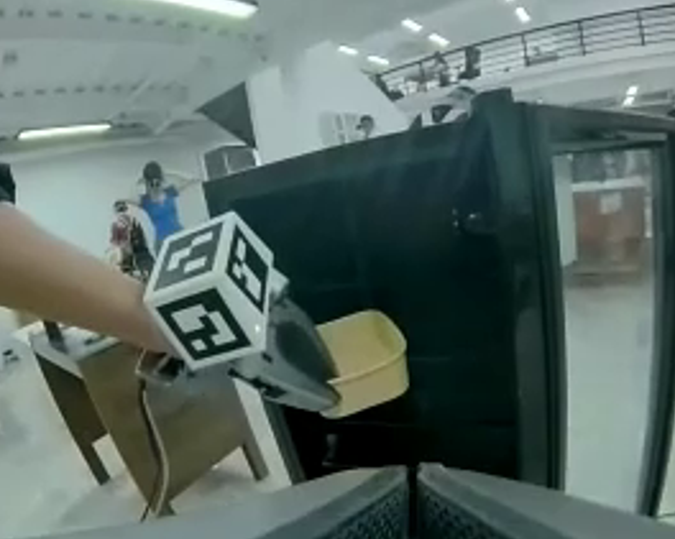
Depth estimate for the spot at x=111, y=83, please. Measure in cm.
411.9cm
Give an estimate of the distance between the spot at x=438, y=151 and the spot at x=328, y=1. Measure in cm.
391.2cm
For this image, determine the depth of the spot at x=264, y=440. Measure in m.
1.731m
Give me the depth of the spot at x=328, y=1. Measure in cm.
336.2cm
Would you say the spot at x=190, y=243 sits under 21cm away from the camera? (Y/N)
N
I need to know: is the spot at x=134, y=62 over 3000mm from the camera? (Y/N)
Y
